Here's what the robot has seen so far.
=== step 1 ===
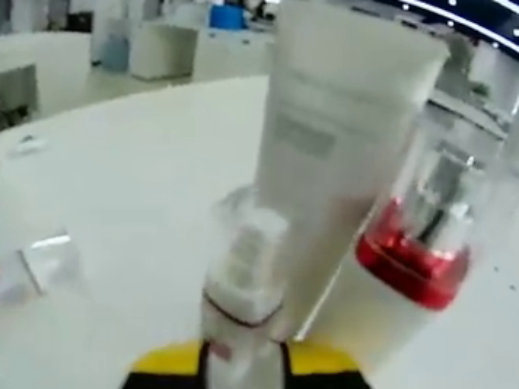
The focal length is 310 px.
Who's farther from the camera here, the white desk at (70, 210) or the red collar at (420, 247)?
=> the white desk
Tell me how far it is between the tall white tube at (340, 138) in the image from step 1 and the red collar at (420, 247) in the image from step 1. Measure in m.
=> approximately 0.041m
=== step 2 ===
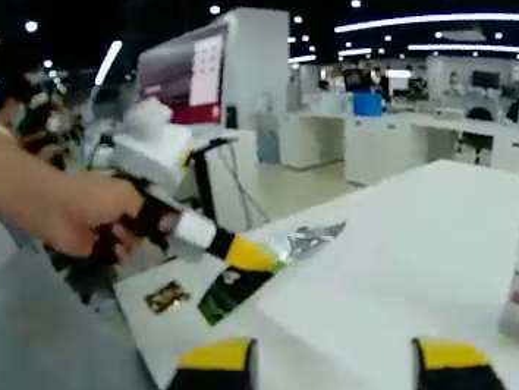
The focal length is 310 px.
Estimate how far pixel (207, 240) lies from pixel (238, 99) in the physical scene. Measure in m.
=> approximately 4.596m
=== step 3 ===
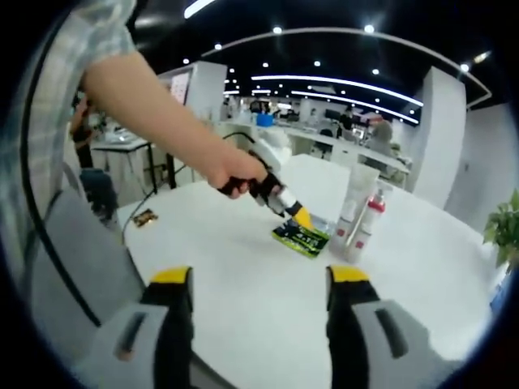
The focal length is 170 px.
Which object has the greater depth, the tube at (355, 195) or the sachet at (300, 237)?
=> the sachet
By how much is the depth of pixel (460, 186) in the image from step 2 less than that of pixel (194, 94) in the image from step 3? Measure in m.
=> 2.993m
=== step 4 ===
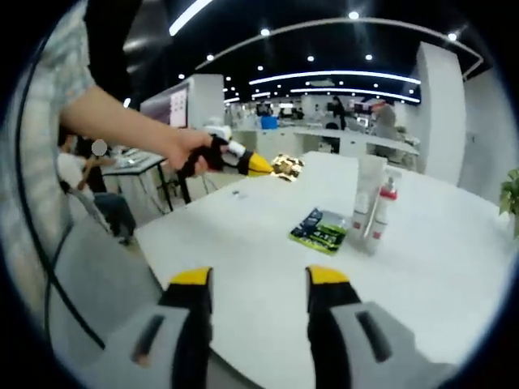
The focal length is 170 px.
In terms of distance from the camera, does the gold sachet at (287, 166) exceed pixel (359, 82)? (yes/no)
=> no
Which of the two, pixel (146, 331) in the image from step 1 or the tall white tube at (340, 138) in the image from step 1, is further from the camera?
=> pixel (146, 331) in the image from step 1
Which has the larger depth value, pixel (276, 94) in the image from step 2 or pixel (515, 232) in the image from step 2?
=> pixel (276, 94) in the image from step 2
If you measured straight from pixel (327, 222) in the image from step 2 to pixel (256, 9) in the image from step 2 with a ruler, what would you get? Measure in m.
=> approximately 4.841m
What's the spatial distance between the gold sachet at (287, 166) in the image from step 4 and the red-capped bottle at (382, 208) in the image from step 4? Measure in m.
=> approximately 0.198m
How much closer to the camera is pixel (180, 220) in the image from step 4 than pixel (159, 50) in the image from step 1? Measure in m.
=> 2.749m
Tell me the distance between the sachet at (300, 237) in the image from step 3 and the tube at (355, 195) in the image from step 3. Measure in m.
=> approximately 0.148m
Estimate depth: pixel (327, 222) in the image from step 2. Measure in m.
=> approximately 0.608m
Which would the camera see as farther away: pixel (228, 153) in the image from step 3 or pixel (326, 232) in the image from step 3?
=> pixel (326, 232) in the image from step 3
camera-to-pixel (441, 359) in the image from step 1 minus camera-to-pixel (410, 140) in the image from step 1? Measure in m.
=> approximately 0.099m
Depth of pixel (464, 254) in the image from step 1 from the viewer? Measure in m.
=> approximately 0.076m
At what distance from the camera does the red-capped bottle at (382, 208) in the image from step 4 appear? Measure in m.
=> approximately 0.246m
